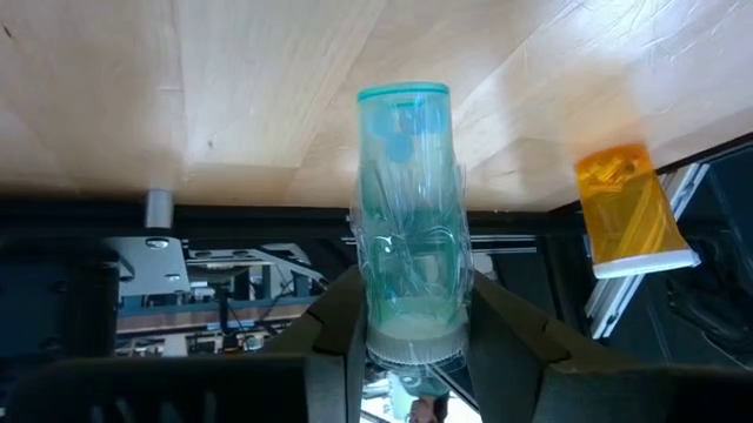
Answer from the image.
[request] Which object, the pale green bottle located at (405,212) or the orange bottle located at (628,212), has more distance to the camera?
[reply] the orange bottle
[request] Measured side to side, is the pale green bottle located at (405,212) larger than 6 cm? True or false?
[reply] false
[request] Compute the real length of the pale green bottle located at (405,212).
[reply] 6.2 cm
